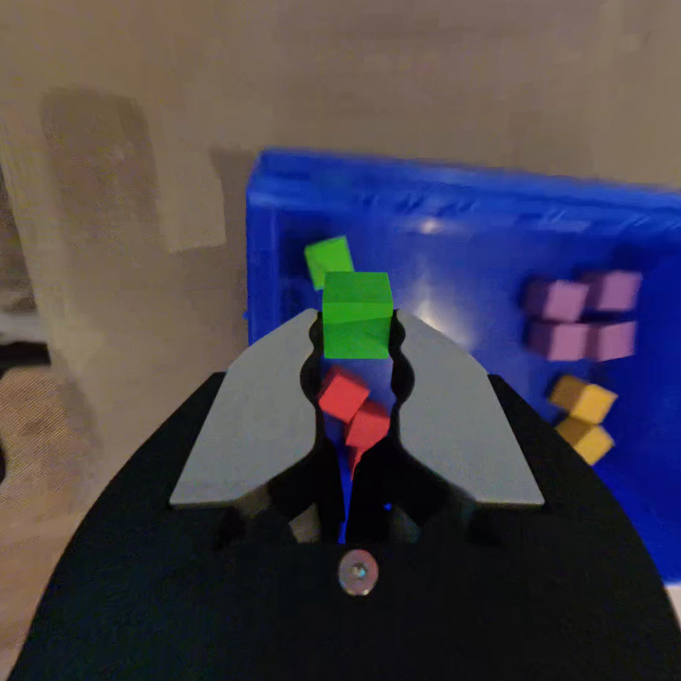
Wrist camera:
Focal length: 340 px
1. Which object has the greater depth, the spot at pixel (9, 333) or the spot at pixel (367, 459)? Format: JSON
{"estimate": "spot at pixel (9, 333)"}
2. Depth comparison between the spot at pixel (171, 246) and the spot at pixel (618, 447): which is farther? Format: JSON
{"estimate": "spot at pixel (618, 447)"}
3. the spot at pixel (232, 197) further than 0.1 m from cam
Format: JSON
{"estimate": true}
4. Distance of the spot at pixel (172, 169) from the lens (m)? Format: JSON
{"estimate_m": 0.208}
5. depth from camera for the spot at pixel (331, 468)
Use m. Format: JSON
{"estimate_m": 0.219}
